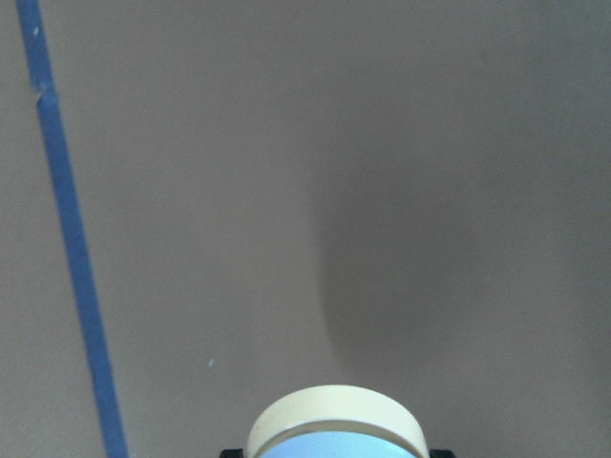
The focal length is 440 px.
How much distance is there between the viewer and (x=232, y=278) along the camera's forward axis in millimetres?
215

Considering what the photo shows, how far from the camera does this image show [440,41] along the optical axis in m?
0.217

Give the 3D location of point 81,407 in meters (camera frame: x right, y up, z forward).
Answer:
(-0.108, -0.085, 0.212)

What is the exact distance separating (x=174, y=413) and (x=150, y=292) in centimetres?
6.0

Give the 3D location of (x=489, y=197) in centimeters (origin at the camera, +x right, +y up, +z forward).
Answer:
(9.2, 1.7, 22.2)

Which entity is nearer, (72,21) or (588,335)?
(72,21)

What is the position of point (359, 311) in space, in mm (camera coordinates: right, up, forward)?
(26, -40, 220)

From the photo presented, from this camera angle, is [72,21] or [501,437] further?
[501,437]

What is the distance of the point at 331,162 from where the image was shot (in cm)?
21.6

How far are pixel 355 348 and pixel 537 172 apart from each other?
128mm

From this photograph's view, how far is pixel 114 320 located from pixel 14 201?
0.236 feet

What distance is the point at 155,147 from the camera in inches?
8.28

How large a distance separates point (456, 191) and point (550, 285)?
0.069 m

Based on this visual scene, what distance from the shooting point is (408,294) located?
0.222 m

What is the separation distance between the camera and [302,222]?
21.6 centimetres

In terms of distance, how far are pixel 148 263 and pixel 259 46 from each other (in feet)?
0.382

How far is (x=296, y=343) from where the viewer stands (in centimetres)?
21.9

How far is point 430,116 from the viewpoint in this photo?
21.9 centimetres

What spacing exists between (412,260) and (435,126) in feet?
0.220

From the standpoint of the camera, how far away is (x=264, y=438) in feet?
0.429
